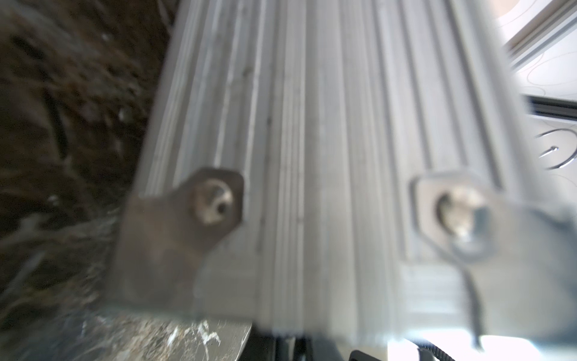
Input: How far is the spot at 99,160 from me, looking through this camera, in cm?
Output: 6.4 centimetres
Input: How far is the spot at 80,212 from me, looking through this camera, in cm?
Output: 6.1 centimetres
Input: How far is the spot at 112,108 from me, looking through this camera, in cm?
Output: 6.4 centimetres
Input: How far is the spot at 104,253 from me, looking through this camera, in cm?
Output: 7.1 centimetres
